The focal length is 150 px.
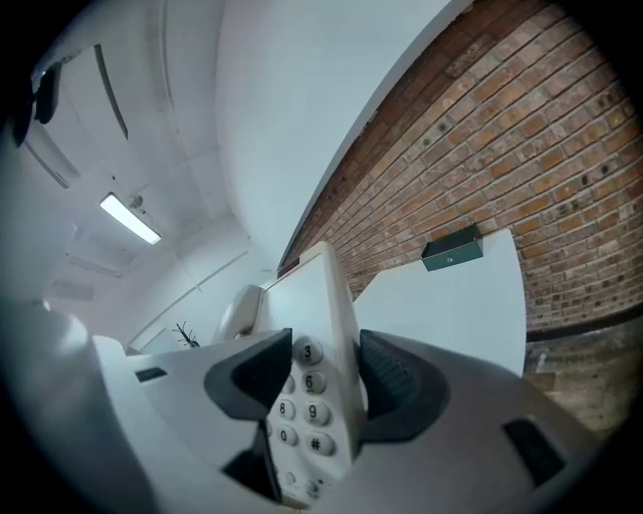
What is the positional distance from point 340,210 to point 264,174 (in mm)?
748

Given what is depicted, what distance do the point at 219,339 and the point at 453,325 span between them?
529 millimetres

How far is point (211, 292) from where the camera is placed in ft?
8.479

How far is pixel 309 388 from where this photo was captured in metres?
0.085

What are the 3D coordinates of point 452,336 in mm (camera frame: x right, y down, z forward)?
(350, 218, 307)

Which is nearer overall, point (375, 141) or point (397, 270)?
point (375, 141)

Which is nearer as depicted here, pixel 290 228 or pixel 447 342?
pixel 447 342

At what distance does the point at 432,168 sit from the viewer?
48.2 centimetres

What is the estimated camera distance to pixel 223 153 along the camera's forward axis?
5.264ft

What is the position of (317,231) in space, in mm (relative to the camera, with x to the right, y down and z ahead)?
(-46, -227, 1371)

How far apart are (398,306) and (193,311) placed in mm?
3473

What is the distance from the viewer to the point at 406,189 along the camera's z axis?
0.617 meters

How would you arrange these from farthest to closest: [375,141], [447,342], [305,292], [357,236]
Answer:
1. [357,236]
2. [375,141]
3. [447,342]
4. [305,292]

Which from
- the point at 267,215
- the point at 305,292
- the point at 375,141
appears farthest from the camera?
the point at 267,215

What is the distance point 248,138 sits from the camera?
101.8 cm

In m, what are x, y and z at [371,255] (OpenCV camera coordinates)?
(0.340, -0.005, 1.041)

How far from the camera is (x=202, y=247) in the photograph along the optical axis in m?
2.713

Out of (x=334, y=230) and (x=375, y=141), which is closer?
(x=375, y=141)

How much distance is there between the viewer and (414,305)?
0.528m

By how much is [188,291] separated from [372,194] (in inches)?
138.72

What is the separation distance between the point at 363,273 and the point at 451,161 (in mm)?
973

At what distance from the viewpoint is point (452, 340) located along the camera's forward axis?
0.298 meters

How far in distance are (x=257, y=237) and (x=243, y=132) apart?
1793 millimetres
